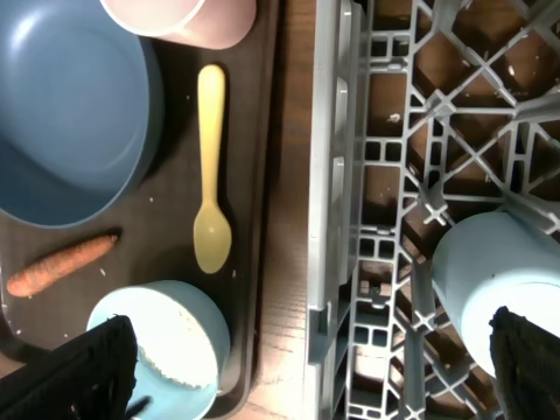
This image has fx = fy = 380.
Q: If the image were rotated 180 degrees, which side of the pink cup would the carrot be on, right or left?
A: right
Q: To guard the pink cup against a sideways collision with the carrot, on which side of the pink cup should a bumper go, left or right?
A: left
Q: Ranked by vertical place in the image, with rank 1 nearest the top edge, which of the pink cup or the carrot has the higher-numbered rank?
A: the carrot
